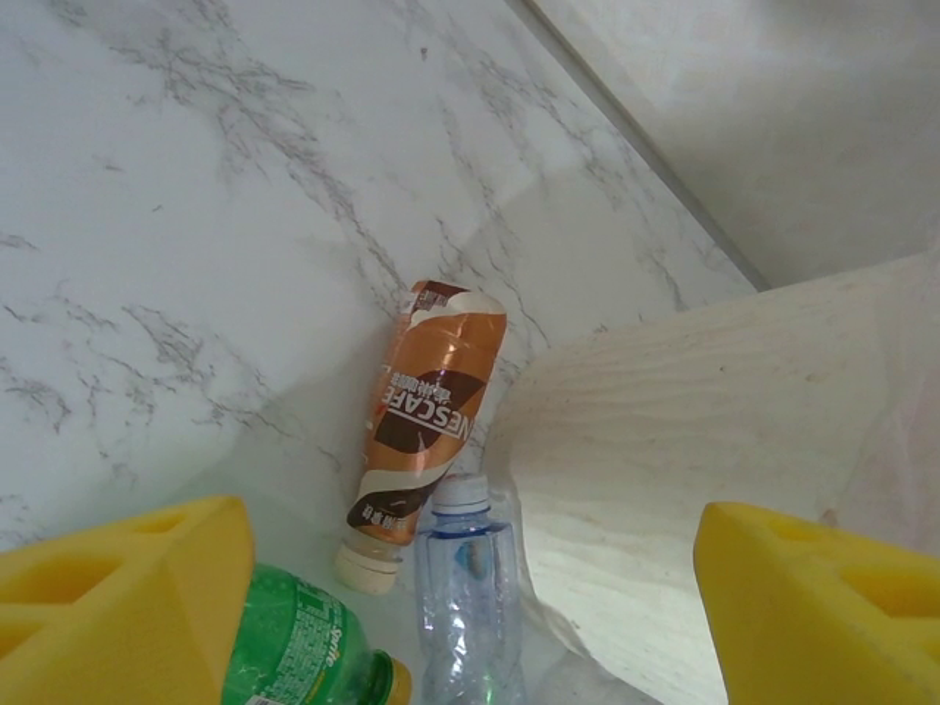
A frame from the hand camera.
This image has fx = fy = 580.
- Starting from the middle of the photo, should the arm slide right or left to touch the bin at (705, 426)?
= right
- In a y-up frame laid over the photo, is the y component of the offset vector from the brown bottle at (426, 411) toward the green bottle at (301, 639) positive or negative?
= negative
- If the gripper must avoid moving toward the green bottle at (301, 639), should it shift right or left in the camera image?
= right
